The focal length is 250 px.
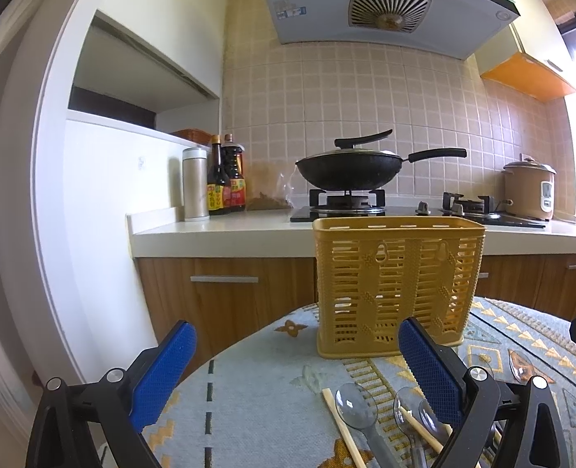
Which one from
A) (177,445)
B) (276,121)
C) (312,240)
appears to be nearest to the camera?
(177,445)

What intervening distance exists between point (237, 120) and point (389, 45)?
770mm

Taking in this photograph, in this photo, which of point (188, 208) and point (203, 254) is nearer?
point (203, 254)

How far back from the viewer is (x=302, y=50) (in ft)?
2.94

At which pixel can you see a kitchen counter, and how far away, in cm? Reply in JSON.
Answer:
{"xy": [236, 230], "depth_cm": 44.6}

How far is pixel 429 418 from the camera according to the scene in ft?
0.48

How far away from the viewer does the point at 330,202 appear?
2.350 feet

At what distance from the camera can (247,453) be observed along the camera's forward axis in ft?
0.45

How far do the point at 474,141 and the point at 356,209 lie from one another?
78.2cm

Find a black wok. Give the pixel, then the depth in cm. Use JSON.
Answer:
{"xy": [351, 172], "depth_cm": 60.6}

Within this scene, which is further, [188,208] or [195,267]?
[188,208]

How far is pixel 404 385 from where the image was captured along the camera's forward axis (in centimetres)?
19.4

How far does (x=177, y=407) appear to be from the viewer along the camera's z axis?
0.18 meters

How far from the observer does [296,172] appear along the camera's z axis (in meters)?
0.97

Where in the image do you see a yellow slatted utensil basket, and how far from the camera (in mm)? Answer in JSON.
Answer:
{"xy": [396, 286], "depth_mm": 226}

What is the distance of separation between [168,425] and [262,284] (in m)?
0.32

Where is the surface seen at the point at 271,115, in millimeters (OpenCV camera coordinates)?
(-69, -491, 966)

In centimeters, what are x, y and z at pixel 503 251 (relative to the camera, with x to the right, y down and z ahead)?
(44.1, 2.7, 38.1)

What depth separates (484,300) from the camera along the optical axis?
0.32 meters

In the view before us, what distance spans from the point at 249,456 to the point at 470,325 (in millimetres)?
314
